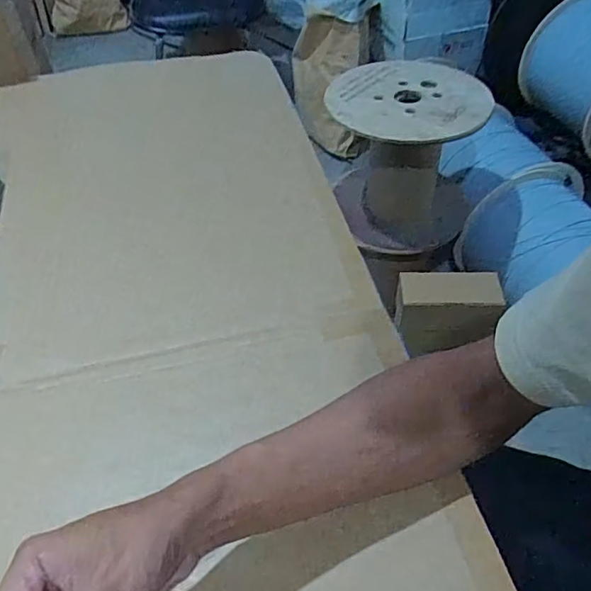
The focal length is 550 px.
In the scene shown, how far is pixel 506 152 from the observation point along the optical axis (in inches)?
56.47

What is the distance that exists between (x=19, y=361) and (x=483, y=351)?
1.391 ft

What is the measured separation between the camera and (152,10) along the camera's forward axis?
2.24m

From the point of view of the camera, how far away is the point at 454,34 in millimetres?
1837

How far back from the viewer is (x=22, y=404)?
0.50 meters

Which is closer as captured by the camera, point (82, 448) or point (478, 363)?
point (478, 363)

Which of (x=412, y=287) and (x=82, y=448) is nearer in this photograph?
(x=82, y=448)

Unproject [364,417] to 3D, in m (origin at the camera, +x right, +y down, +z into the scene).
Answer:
(0.049, 0.086, 0.389)

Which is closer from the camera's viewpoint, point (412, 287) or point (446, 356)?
point (446, 356)

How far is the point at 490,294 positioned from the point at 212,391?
2.816ft

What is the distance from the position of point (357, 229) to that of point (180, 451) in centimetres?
94.3

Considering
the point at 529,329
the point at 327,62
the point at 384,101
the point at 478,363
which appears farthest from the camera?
the point at 327,62

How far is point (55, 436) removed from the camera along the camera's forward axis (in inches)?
18.76

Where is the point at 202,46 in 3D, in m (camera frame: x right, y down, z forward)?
(-0.403, -1.078, 2.385)

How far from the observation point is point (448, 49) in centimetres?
184.0

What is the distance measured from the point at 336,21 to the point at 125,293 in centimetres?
165.0

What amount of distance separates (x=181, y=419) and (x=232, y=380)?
0.06m

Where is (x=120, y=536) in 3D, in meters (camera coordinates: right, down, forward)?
(-0.096, 0.132, 0.303)

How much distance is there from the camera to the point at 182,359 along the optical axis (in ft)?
1.72

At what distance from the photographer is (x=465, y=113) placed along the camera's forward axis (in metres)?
1.11

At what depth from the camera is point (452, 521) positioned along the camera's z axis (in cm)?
39.9

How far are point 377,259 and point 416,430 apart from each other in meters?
0.90

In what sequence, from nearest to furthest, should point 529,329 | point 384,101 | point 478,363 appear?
point 529,329, point 478,363, point 384,101
